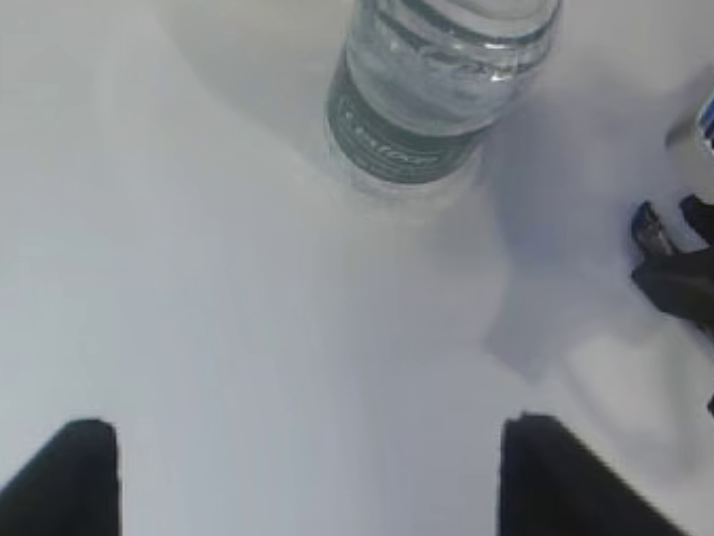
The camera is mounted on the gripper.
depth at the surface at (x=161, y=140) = 39.2 cm
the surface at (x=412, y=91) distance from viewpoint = 29.9 cm
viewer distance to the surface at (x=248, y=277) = 38.4 cm
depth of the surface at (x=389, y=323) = 38.7 cm
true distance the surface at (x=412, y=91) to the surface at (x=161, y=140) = 13.0 cm
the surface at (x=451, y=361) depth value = 38.7 cm
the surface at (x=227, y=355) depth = 37.7 cm
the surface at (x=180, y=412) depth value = 37.0 cm
